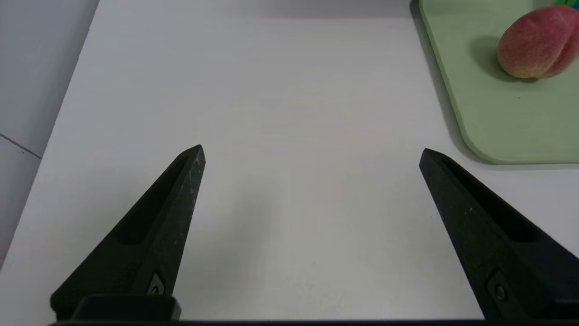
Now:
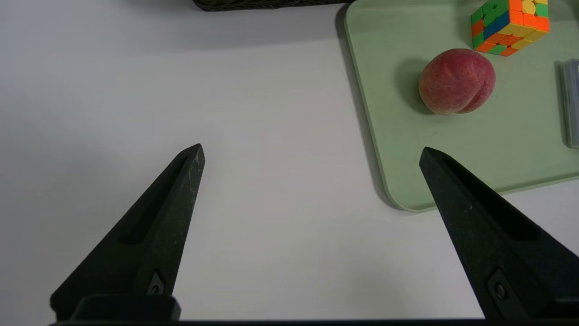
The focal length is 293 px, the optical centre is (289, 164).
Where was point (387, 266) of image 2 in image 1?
hidden
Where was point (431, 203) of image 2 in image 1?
[521, 161]
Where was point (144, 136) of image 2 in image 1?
[234, 75]
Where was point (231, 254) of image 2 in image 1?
[300, 178]
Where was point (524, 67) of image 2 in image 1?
out of view
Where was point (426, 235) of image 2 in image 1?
[518, 192]
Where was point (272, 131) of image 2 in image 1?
[348, 82]
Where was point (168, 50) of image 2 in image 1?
[263, 20]
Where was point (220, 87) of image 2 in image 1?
[303, 47]
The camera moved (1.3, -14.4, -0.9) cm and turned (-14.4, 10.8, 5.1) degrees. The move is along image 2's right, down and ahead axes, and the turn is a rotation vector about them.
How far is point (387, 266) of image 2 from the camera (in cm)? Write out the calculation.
Same point in image 1: hidden, so can't triangulate
Depth by eye ≈ 30.7 cm
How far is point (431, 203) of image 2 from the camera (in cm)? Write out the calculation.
Same point in image 1: (521, 161)
Lens distortion: small
With the camera's turn undone = (521, 161) rotated by (14.4, -10.8, -5.1) degrees = (445, 73)
Disparity in y = 73 - 203 = -130 px
Pixels from centre = 73 - 164 = -91 px
Depth = (focal length × move down - pixels from centre × move ahead) / disparity = (293 × (-14.4) - (-91) × (-0.9)) / (-130) = (-4219.2 - 81.9) / (-130) = -4301.1 / (-130) = 33.1 cm
